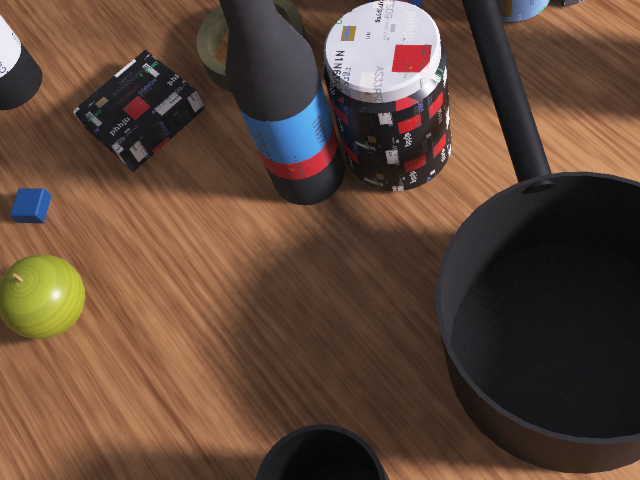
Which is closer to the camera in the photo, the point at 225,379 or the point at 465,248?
the point at 465,248

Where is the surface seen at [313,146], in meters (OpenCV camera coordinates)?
(-0.005, -0.067, 0.574)

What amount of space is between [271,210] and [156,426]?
18.8 cm

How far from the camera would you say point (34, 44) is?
775mm

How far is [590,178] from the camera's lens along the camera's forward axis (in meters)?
0.502

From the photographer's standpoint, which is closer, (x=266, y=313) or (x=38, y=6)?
(x=266, y=313)

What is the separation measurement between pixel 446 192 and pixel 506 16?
0.556 ft

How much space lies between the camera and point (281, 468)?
482 mm

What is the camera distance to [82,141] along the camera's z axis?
0.709m

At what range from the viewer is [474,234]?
520 mm

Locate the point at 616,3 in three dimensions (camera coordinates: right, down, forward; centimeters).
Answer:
(24.9, -19.8, 67.3)

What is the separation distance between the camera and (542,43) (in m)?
0.668

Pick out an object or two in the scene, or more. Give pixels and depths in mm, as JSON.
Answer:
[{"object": "jar", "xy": [389, 94], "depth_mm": 520}]

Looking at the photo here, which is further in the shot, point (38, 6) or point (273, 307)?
point (38, 6)

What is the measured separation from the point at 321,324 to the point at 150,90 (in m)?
0.258

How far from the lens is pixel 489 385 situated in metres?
0.544

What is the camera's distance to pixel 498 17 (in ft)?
1.789

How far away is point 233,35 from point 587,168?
0.953 feet
